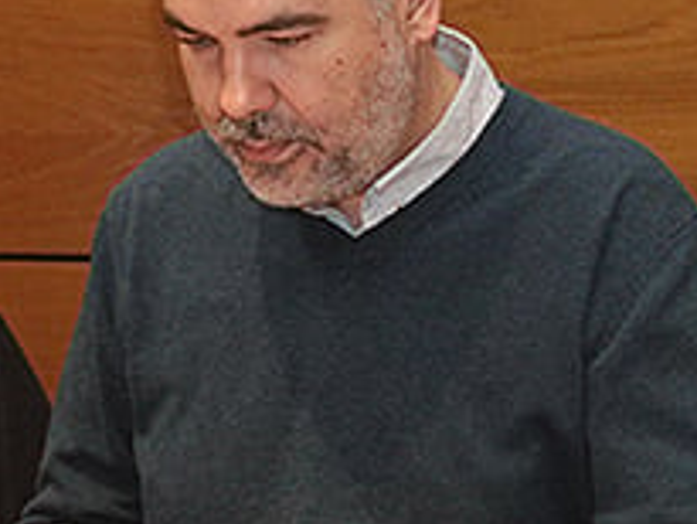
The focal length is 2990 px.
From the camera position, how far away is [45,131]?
4178 mm

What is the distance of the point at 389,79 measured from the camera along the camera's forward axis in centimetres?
262

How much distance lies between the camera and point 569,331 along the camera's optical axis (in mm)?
2614

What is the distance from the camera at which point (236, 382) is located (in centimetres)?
272

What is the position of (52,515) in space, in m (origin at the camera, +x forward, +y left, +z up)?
(2.85, 0.28, -0.24)

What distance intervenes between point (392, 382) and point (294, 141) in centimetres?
24

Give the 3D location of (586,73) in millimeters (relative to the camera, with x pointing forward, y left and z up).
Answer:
(3834, -306, 242)

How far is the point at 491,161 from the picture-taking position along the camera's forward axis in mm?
2707

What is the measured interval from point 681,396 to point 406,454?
260 millimetres

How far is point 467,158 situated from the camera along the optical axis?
2.71m

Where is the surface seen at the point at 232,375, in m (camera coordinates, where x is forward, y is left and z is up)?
(2.72, 0.10, -0.10)

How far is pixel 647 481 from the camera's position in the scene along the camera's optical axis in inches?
99.4

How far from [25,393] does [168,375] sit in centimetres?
43

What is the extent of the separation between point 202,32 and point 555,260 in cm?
37

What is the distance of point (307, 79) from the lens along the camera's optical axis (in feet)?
8.44

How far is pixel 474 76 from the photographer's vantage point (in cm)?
273
